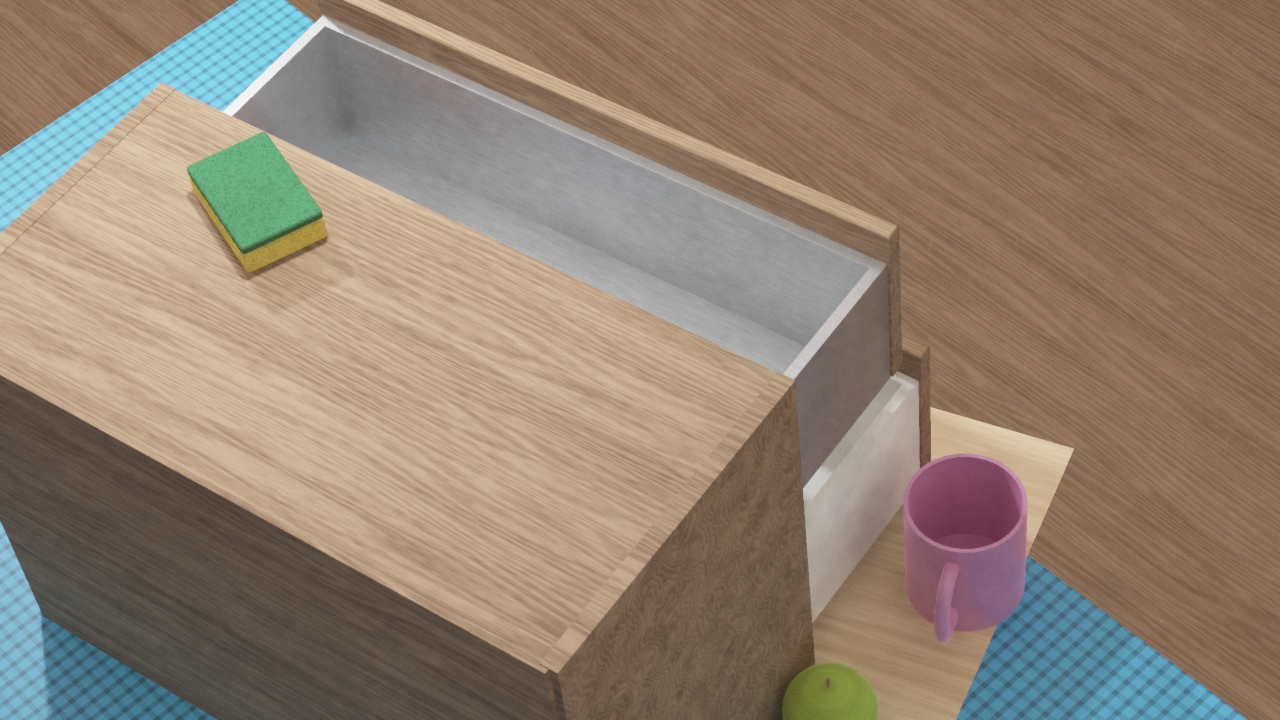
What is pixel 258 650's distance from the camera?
5.728ft

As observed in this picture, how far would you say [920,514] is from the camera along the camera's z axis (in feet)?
6.193

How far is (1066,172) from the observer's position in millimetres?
2971

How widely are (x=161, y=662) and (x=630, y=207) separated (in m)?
0.446

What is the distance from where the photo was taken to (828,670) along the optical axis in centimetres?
180.2

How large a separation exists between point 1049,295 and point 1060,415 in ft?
0.524

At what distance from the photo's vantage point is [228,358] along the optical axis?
167.2 cm

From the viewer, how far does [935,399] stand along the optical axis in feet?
9.147

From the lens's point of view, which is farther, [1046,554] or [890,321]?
[1046,554]

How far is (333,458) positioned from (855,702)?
15.74 inches

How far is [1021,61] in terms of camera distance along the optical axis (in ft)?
10.122

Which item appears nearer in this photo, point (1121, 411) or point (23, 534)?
point (23, 534)

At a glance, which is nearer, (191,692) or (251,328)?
(251,328)

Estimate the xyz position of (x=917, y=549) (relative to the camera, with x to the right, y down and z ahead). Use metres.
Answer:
(0.185, 0.127, 1.835)

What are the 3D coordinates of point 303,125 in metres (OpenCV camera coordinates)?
(-0.238, -0.166, 1.942)

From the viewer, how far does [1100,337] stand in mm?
2821

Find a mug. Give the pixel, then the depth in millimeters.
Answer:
(964,519), 1914 millimeters

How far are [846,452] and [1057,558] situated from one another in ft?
2.434
